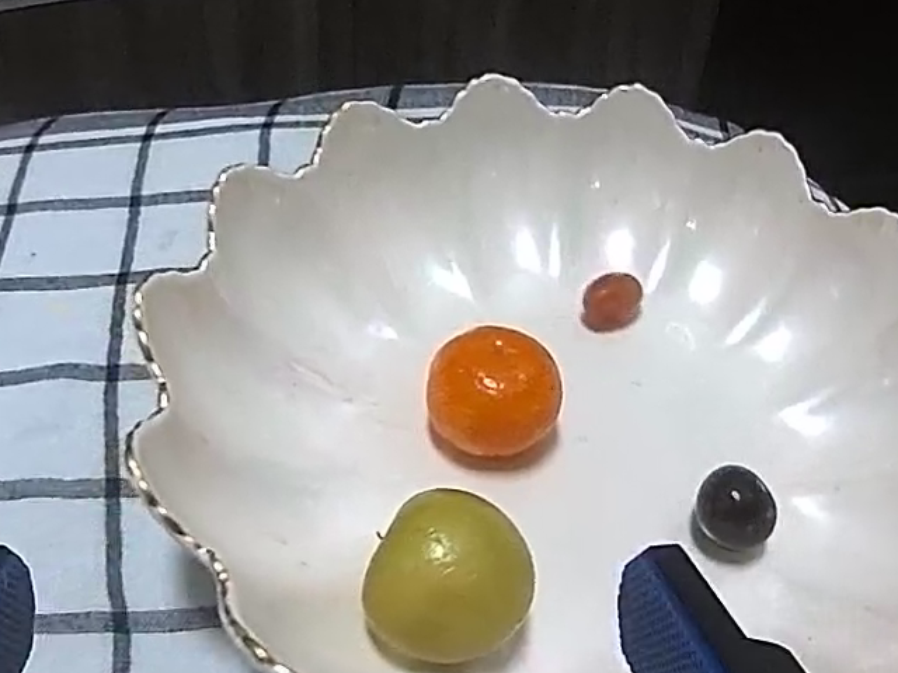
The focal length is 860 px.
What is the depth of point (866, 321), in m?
0.278
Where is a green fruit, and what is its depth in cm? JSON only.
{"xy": [448, 578], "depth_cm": 21.1}
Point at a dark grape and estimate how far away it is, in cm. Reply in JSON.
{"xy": [735, 511], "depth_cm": 24.8}
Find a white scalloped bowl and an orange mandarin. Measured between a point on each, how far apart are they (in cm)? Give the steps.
White scalloped bowl: at (828, 267), depth ≈ 29.5 cm
Orange mandarin: at (494, 394), depth ≈ 26.8 cm
Offset across the image ≈ 15.0 cm
Depth offset = 29.5 - 26.8 = 2.7 cm
Total distance = √(offset across the image² + depth offset²) = √(15.0² + 2.7²) = 15.2 cm
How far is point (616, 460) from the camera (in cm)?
28.6
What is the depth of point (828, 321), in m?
0.291
